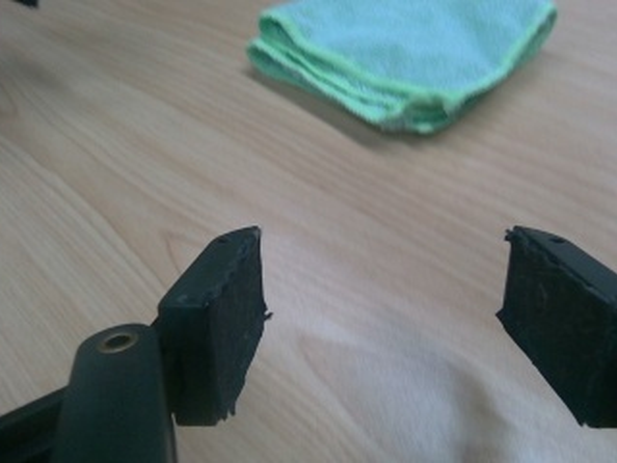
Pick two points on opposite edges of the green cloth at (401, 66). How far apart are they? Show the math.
Actual size ≈ 13.7 cm
Edges: (257, 66), (515, 66)
Apparent size = 515 - 257 = 258 px
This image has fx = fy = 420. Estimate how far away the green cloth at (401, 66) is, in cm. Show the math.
Depth = focal length · actual size / apparent size = 420 · 13.7 / 258 = 22.3 cm
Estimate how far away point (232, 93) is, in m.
0.228
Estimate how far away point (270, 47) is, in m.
0.222
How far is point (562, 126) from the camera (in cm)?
19.6
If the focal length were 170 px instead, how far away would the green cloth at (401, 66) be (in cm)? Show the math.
Depth = focal length · actual size / apparent size = 170 · 13.7 / 258 = 9.0 cm
